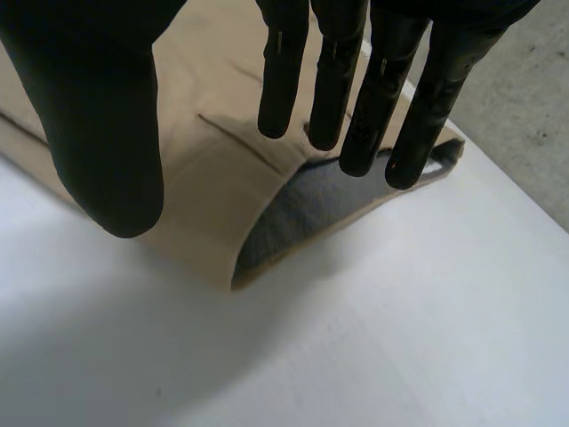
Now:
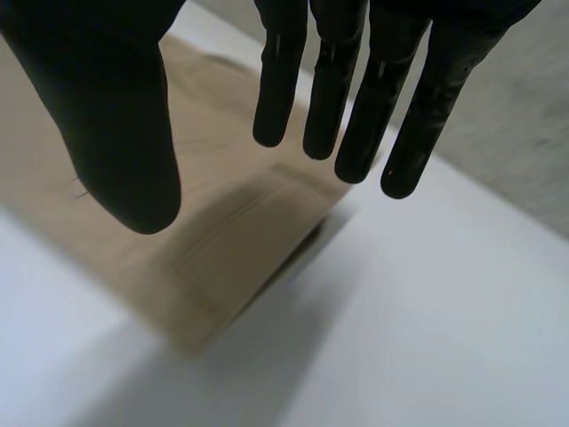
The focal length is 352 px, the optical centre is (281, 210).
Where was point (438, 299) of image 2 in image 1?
[533, 365]
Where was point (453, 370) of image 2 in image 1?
out of view
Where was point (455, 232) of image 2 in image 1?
[558, 295]
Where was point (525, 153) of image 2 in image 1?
out of view
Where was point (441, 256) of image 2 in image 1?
[540, 317]
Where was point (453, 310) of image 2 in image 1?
[550, 384]
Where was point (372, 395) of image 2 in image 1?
out of view
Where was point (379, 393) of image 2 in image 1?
out of view
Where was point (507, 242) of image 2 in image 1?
out of view
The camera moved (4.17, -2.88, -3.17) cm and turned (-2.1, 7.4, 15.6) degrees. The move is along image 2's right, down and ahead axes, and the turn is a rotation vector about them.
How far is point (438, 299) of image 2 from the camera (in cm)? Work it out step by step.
Same point in image 1: (533, 365)
Lens distortion: small
Corrected for the turn = (533, 365) rotated by (2.1, -7.4, -15.6) degrees = (495, 278)
Disparity in x = 495 - 438 = 57 px
Pixels from centre = 495 - 281 = 214 px
Depth = (focal length · move right - pixels from centre · move ahead) / disparity = (352 · 4.17 - 214 · (-3.17)) / 57 = (1467.84 - (-678.38)) / 57 = 2146.22 / 57 = 37.7 cm
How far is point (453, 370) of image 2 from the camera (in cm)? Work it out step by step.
Same point in image 1: out of view, so can't triangulate
Depth by eye ≈ 32.6 cm
